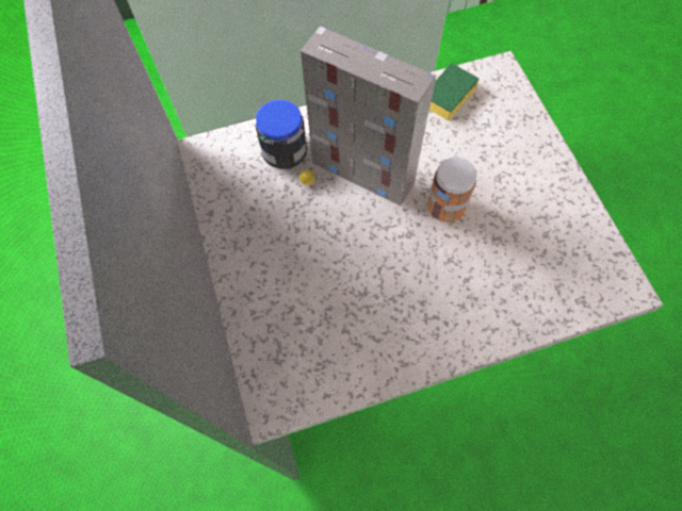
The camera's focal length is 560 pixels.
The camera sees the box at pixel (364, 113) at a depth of 84.9 centimetres.
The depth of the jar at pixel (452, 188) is 91.1 centimetres.
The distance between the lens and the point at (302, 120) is 99.4 centimetres.
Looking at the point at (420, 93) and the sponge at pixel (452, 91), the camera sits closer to the point at (420, 93).
